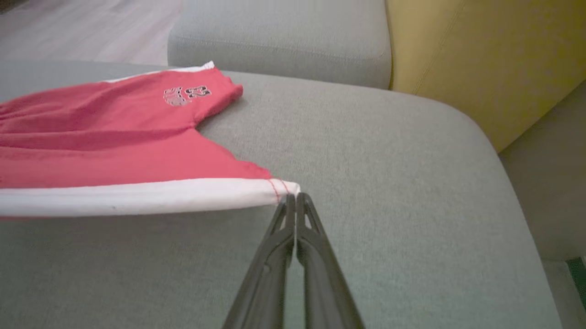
Q: what is distance of pixel <283, 55> to the camera
A: 50.9 centimeters.
Q: Given pixel <95, 108> and pixel <67, 35>, return the one closer to the camera.
A: Looks like pixel <95, 108>.
Q: How much farther than pixel <356, 152> is pixel <244, 52> from the camera?
A: 21.8 centimeters.
Q: Guess how far pixel <152, 308> is from the lens.
A: 19.2 centimeters or so.
